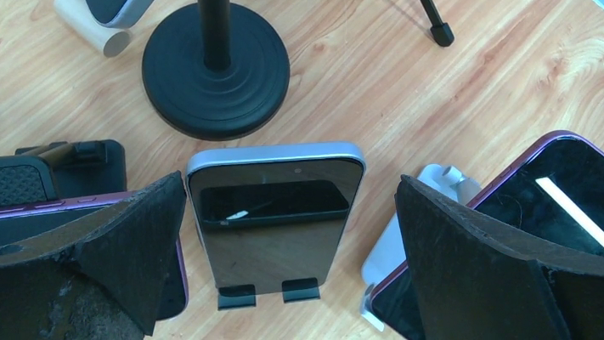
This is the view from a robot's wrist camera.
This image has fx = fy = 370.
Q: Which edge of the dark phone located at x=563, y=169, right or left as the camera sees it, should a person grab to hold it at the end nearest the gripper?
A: left
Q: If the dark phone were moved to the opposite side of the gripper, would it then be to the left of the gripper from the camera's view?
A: yes
